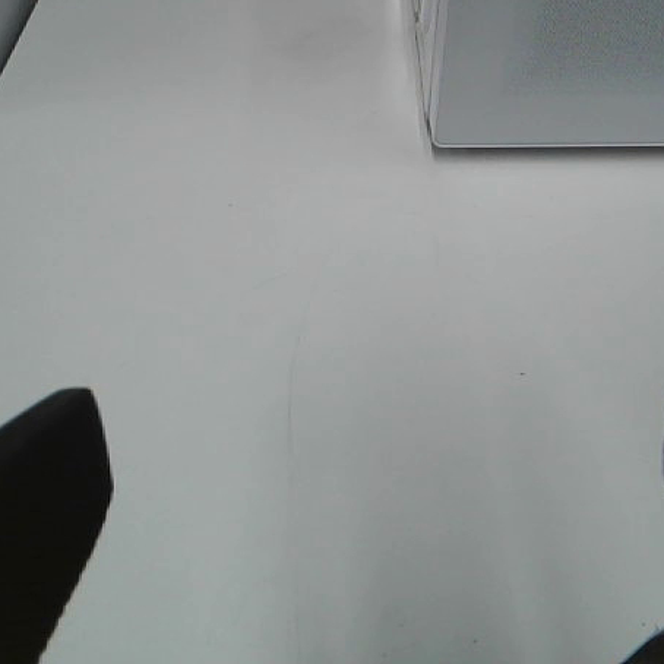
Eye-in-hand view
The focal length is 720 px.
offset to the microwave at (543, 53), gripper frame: 111 mm to the right / 42 mm up / 416 mm forward.
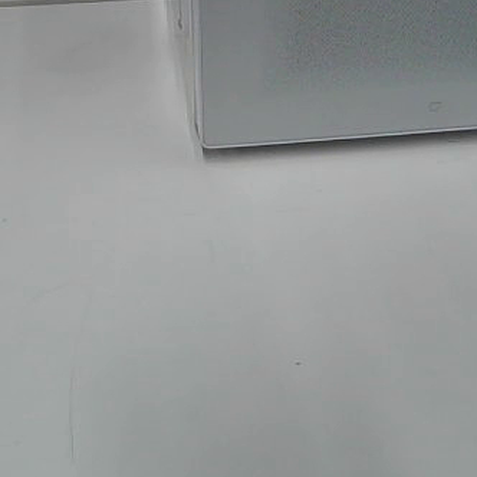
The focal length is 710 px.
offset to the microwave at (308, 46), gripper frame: 61 mm to the right / 40 mm up / 407 mm forward.
